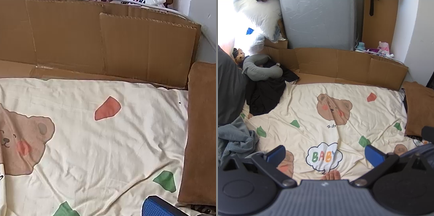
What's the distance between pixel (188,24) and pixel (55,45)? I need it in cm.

36.7 cm

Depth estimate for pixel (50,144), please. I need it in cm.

64.6 cm

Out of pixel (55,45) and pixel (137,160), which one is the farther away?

pixel (55,45)

